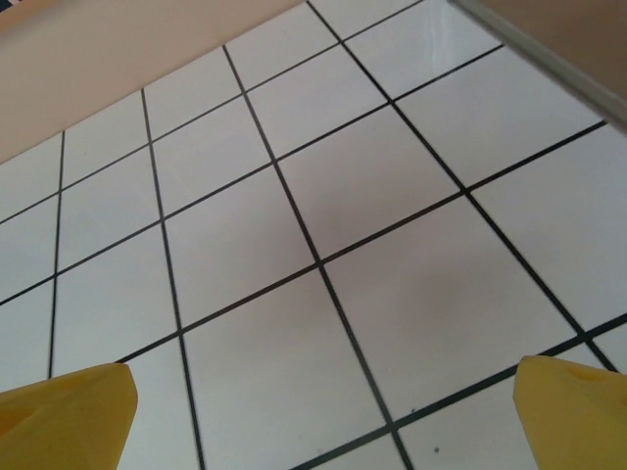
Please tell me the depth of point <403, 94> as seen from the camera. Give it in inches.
It's about 11.6 in away.
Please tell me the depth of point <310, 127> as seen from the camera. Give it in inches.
It's about 12.1 in away.
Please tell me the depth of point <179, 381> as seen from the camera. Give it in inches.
It's about 9.1 in away.
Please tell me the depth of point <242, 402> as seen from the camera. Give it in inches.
It's about 8.4 in away.
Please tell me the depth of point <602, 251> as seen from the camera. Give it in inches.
It's about 7.7 in away.
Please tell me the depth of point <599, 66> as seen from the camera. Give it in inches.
It's about 10.5 in away.
